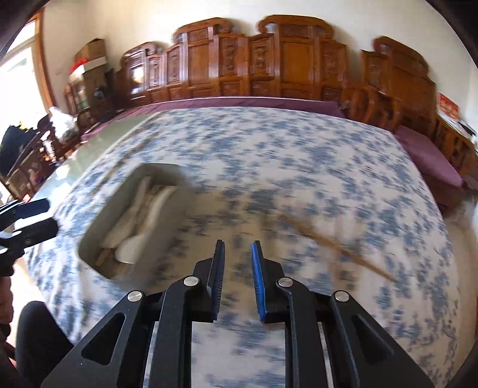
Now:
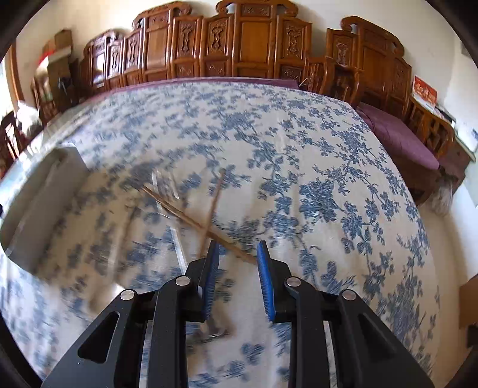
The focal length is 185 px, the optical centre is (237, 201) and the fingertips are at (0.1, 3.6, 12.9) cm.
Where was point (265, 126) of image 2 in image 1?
[343, 161]
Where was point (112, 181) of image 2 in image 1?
[232, 204]
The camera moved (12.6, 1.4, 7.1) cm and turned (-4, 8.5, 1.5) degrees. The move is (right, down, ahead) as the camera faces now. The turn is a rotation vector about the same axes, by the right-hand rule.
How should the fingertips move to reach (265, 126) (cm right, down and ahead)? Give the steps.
Same point in image 1: (343, 161)
Lens distortion: too large to triangulate
Estimated depth ~ 30.4 cm
Right of the camera ~ 4.9 cm
Down from the camera ~ -13.3 cm
From the fingertips = (right, down, depth) - fingertips = (4.9, -13.3, 30.4) - (0.1, 3.6, 12.9) = (4.8, -16.9, 17.5) cm
Would closing now pinch that exact spot? no
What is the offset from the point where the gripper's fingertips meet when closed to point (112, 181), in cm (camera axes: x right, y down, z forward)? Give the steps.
Same point in image 1: (232, 204)
Lens distortion: too large to triangulate
Estimated depth ~ 21.5 cm
Right of the camera ~ -17.7 cm
Down from the camera ~ -2.8 cm
From the fingertips = (right, down, depth) - fingertips = (-17.7, -2.8, 21.5) - (0.1, 3.6, 12.9) = (-17.8, -6.4, 8.6) cm
Would closing now pinch that exact spot? no
